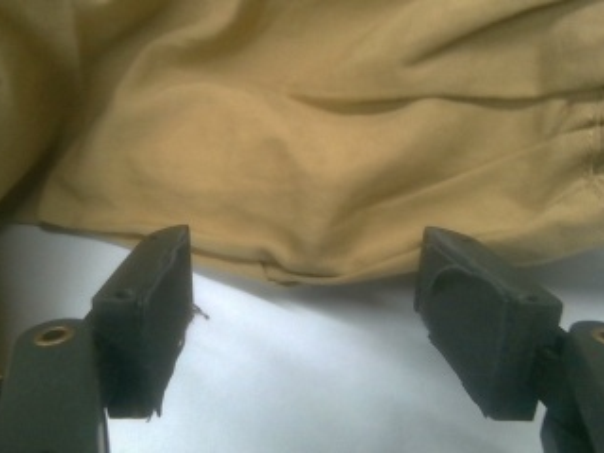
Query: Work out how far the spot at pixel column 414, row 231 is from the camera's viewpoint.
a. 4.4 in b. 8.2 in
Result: a
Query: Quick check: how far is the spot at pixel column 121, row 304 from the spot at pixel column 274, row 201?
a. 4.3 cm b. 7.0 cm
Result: b
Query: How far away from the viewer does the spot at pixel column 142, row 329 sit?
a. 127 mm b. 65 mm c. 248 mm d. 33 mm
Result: b
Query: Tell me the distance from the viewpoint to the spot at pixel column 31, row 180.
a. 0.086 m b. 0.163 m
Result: b
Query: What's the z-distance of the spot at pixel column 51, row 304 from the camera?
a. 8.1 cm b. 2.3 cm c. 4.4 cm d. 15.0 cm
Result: d
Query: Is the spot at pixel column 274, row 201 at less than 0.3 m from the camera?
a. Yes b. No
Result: a
